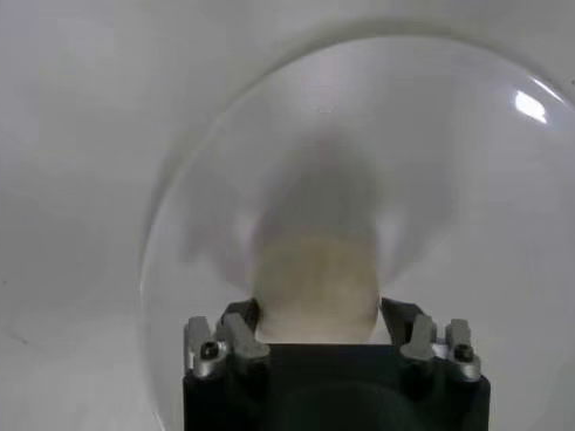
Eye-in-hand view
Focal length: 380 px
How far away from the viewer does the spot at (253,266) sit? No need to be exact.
235 millimetres
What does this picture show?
A black gripper with two fingers holds a blurry, rounded pale-tan object above a shiny white plate on a light surface.
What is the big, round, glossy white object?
A plate
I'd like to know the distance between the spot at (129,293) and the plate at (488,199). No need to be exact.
238 millimetres
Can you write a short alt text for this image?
A gripper's view looking down as it grips a rounded beige item over a white dish.
